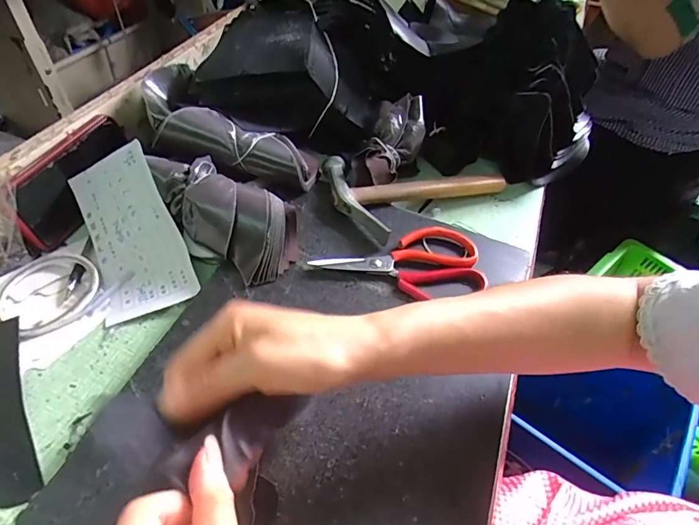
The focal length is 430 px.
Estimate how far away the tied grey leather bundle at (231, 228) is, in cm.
44.4
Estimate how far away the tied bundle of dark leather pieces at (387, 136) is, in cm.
53.3
